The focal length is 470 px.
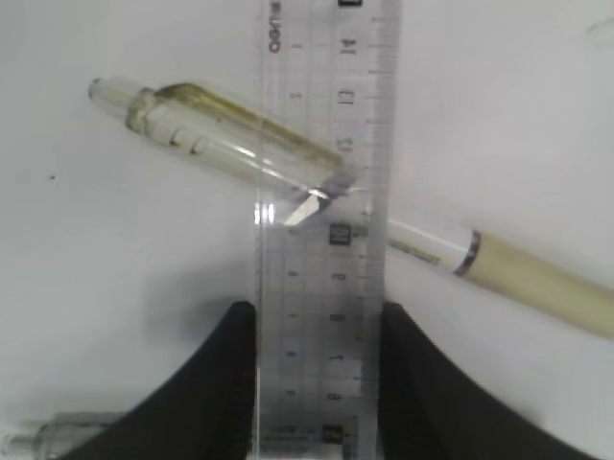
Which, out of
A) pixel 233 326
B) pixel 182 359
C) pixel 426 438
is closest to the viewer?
pixel 426 438

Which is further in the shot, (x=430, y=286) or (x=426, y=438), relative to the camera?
(x=430, y=286)

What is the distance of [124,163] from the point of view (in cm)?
11.9

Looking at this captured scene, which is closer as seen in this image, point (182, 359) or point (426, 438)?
point (426, 438)

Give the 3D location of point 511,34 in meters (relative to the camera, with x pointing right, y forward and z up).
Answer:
(0.045, 0.105, 0.040)

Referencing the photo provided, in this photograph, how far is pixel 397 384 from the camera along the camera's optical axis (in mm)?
97

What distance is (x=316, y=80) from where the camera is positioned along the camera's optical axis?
4.25 inches

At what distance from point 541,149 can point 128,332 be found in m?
0.114

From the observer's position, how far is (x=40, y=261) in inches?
5.00

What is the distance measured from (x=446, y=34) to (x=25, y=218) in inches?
4.50

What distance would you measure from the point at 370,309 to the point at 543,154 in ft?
0.179

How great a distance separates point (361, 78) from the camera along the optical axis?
0.107 meters

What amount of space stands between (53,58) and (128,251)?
0.166ft

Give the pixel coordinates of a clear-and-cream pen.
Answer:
(288, 176)

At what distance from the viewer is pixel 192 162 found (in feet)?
0.387

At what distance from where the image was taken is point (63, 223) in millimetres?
124

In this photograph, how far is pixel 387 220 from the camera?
10.9 centimetres

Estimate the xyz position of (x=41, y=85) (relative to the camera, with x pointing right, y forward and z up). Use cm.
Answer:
(-6.5, 11.7, 3.2)
